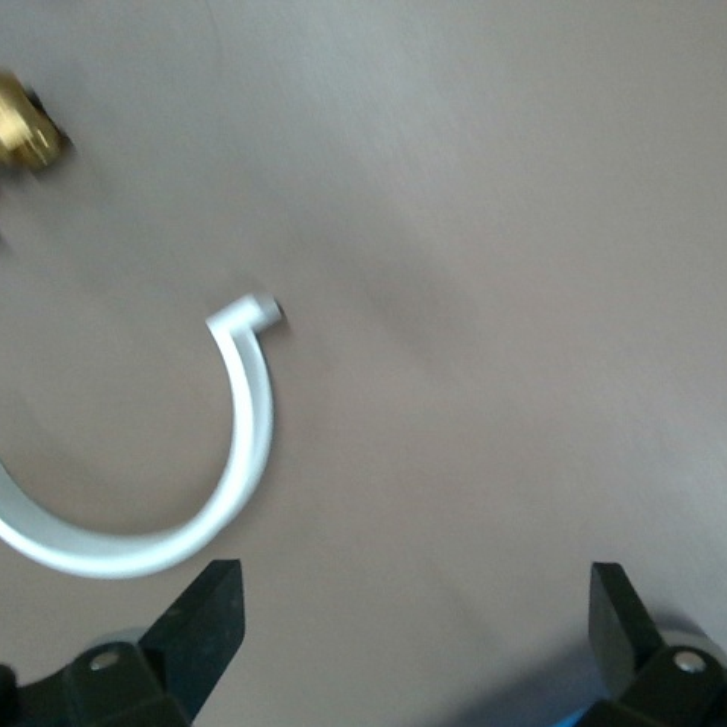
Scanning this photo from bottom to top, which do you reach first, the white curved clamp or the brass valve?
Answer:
The white curved clamp
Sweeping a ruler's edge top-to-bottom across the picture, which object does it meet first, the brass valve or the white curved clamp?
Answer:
The brass valve
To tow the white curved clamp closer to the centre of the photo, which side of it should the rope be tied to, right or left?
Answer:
Right
